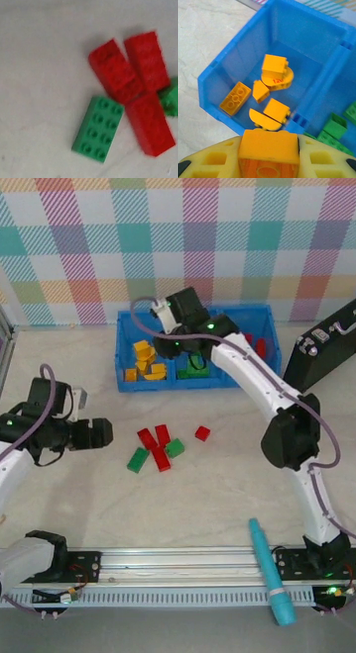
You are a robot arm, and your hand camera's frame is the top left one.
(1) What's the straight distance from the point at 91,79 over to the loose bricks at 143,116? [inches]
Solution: around 3 in
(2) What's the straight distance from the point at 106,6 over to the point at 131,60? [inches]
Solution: around 3 in
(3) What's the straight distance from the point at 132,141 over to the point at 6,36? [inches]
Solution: around 7 in
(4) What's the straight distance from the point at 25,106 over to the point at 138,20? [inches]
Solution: around 7 in
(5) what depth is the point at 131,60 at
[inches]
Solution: around 12 in
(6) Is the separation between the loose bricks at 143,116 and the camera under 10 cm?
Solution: nope
